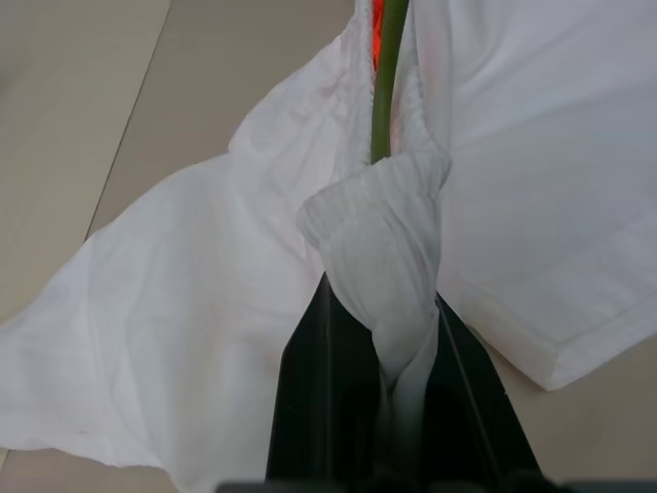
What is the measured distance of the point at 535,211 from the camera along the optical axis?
0.18 m

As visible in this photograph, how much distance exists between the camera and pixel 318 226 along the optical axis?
64 mm

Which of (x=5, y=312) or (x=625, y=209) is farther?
(x=5, y=312)

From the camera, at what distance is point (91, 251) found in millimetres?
220

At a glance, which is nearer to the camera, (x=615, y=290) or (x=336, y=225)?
(x=336, y=225)

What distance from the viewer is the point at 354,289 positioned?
62 millimetres

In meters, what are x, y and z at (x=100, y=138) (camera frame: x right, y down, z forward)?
(-0.168, -0.081, 0.294)

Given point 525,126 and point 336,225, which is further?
point 525,126

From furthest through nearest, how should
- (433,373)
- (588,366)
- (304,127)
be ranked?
(304,127)
(588,366)
(433,373)

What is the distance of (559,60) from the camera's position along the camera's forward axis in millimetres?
204

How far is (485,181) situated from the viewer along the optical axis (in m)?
0.19

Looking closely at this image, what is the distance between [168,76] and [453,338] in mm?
316

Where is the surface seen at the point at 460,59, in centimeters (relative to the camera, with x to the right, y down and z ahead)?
(7.1, -10.2, 21.5)

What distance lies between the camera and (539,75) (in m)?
0.21

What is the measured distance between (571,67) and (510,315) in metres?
0.13

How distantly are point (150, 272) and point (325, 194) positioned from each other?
0.16 metres

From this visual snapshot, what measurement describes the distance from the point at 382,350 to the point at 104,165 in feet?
0.93

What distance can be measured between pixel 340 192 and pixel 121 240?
18.9cm

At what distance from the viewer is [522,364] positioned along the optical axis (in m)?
0.16

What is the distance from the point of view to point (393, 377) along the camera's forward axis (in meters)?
0.06

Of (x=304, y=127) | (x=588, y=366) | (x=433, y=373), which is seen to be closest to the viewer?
(x=433, y=373)

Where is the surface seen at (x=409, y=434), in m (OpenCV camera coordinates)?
(0.012, 0.029, 0.061)

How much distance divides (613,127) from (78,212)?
313mm
